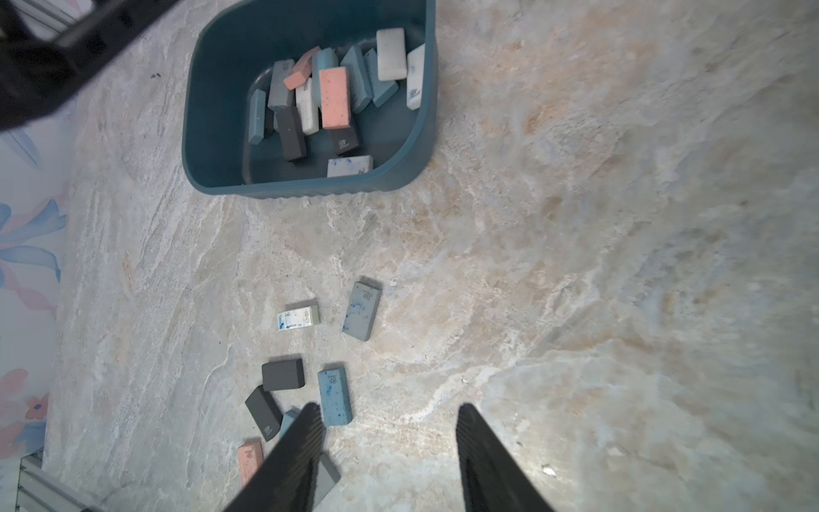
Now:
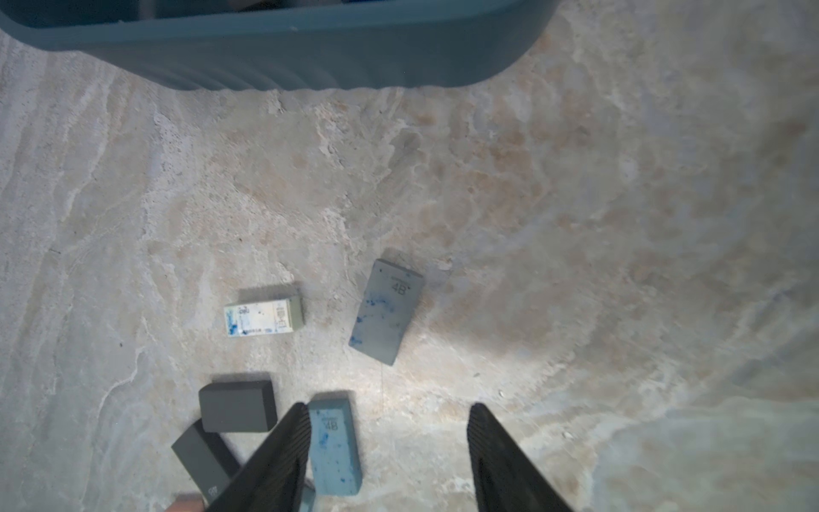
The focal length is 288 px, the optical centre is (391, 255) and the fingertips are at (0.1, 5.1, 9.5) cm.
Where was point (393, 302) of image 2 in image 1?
[364, 304]
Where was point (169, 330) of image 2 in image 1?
[246, 331]
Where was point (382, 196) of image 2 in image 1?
[360, 247]
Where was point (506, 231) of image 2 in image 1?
[422, 262]
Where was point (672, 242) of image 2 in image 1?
[506, 263]
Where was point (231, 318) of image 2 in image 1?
[280, 319]
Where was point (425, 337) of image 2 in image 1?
[384, 326]
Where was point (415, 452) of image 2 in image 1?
[381, 399]
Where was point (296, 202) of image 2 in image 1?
[316, 253]
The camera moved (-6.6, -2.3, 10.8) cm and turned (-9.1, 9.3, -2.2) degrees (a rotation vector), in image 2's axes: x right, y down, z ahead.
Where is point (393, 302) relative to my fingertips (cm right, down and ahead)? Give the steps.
In image 1: (364, 304)
Lens distortion: small
With the camera's turn undone = (364, 304) rotated by (9.1, -9.3, 2.2) degrees = (315, 256)
Parallax in x = 315 − 393 = -78 px
Pixels from centre = 315 − 391 = -76 px
Depth = (focal length × move right − pixels from centre × move ahead) / parallax = (288 × (-6.6) − (-76) × 10.8) / (-78) = (-1900.8 − (-820.8)) / (-78) = -1080 / (-78) = 13.8 cm
Right of the camera ≈ 0.1 cm
Down from the camera ≈ 2.1 cm
Offset = (right, down, depth) − fingertips = (0.1, 2.1, 13.8) − (0.1, 5.1, 9.5) = (0.0, -3.0, 4.3) cm
Is that point where the fingertips would close? no
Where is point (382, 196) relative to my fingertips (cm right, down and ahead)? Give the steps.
In image 1: (360, 247)
Lens distortion: small
With the camera's turn undone = (360, 247) rotated by (9.1, -9.3, 2.2) degrees = (312, 197)
Parallax in x = 312 − 382 = -70 px
Pixels from centre = 312 − 391 = -79 px
Depth = (focal length × move right − pixels from centre × move ahead) / parallax = (288 × (-6.6) − (-79) × 10.8) / (-70) = (-1900.8 − (-853.2)) / (-70) = -1047.6 / (-70) = 15.0 cm
Right of the camera ≈ -0.5 cm
Down from the camera ≈ -2.9 cm
Offset = (right, down, depth) − fingertips = (-0.5, -2.9, 15.0) − (0.1, 5.1, 9.5) = (-0.6, -8.0, 5.5) cm
Is that point where the fingertips would close? no
